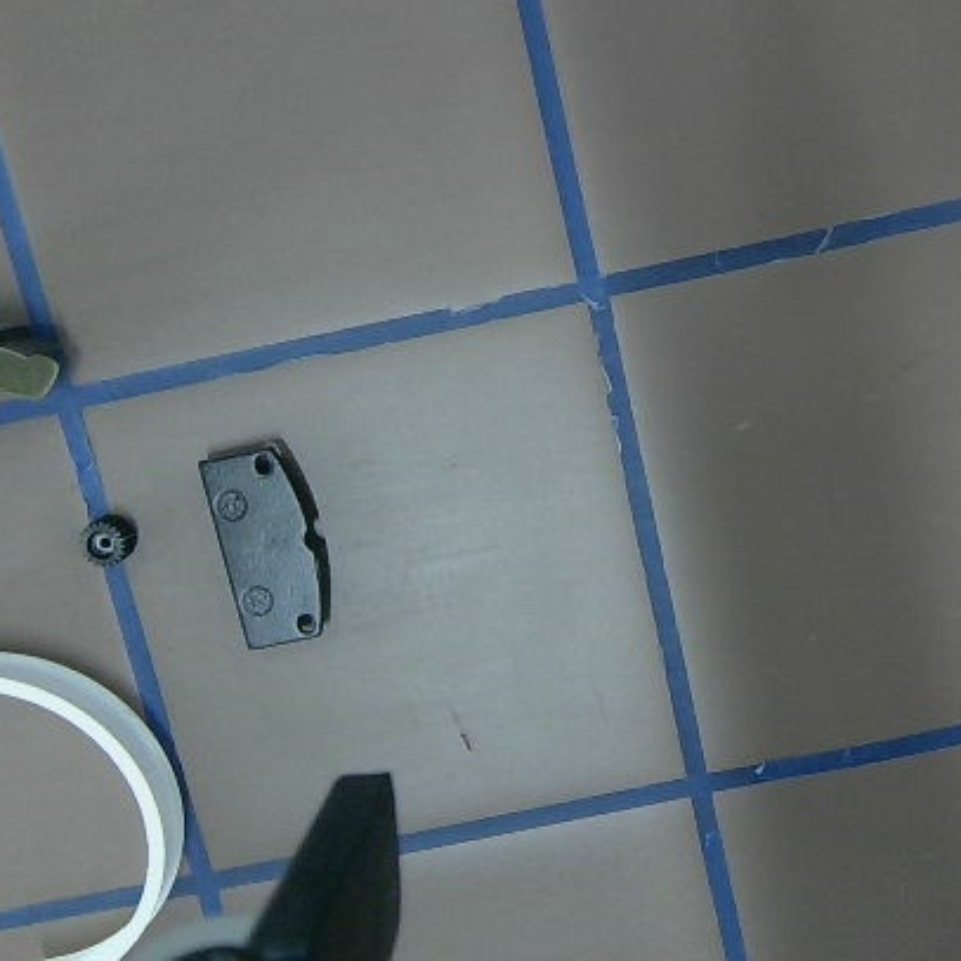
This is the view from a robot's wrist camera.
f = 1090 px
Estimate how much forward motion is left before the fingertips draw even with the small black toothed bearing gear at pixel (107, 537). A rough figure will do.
32 cm
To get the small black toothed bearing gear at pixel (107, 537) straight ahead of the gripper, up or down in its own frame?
down
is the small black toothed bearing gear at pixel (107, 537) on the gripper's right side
no
